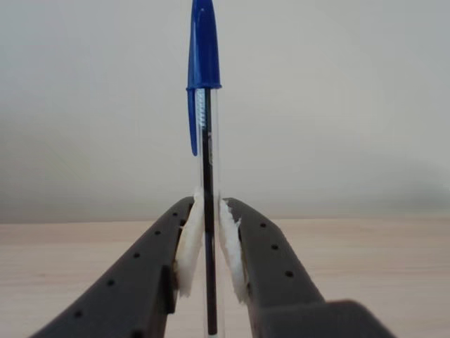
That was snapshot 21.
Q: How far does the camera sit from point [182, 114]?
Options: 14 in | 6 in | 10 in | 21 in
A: 21 in
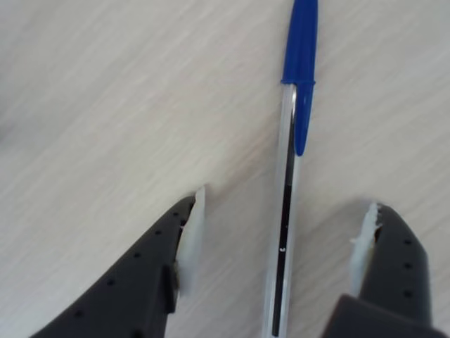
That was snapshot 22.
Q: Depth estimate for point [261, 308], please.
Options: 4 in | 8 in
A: 4 in
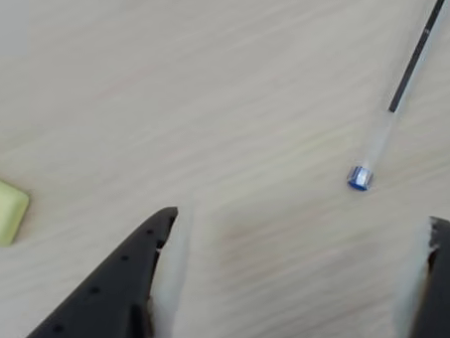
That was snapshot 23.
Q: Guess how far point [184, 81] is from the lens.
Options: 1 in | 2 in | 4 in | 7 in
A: 7 in
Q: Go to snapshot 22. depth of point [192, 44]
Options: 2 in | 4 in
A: 4 in
